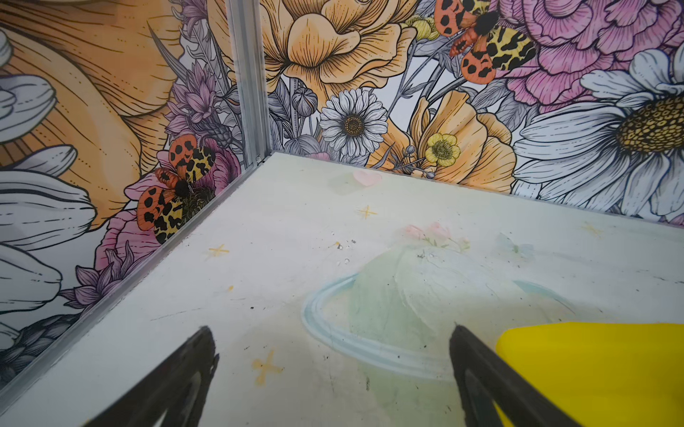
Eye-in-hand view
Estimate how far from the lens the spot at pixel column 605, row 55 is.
I'd say 12.4 inches.

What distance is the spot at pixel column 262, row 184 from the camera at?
I'd say 15.2 inches.

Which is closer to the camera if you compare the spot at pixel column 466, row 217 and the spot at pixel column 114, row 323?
It looks like the spot at pixel column 114, row 323 is nearer.

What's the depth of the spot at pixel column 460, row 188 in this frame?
Around 16.3 inches.

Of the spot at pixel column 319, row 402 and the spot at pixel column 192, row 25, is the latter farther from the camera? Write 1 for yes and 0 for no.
1

